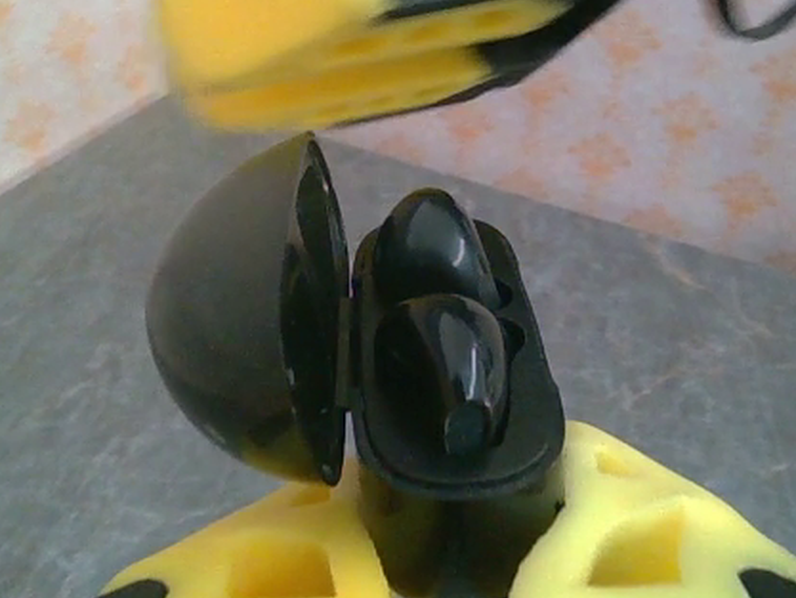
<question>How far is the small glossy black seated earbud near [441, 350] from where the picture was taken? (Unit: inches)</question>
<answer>That's 2.6 in.</answer>
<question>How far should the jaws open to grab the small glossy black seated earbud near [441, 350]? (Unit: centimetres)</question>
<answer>That'd be about 1.3 cm.</answer>
